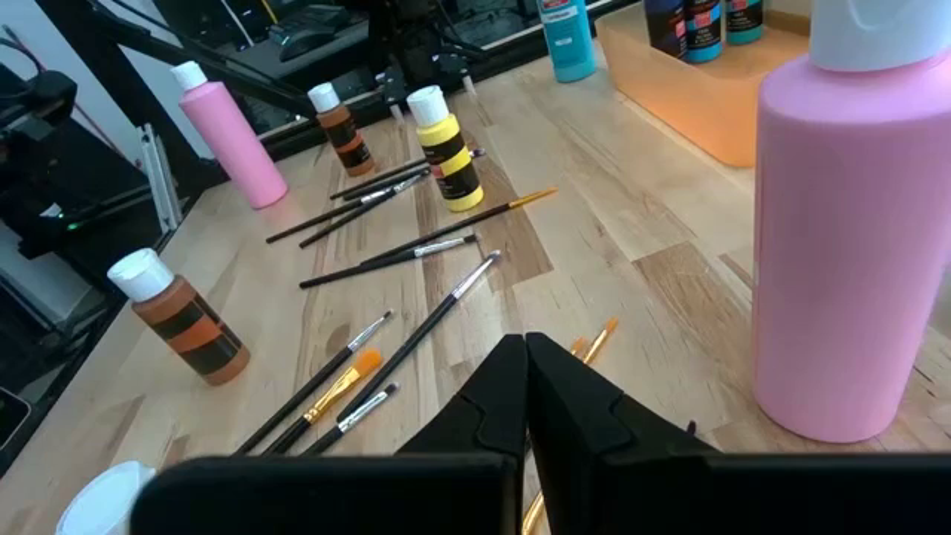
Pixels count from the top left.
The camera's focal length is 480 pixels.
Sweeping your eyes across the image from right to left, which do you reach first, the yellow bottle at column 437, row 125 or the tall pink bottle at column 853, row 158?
the tall pink bottle
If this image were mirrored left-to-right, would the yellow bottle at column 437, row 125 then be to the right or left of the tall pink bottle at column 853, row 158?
right
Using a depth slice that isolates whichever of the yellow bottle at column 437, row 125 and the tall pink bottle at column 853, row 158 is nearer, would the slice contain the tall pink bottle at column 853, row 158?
yes
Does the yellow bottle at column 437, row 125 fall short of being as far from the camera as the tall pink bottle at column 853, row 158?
no
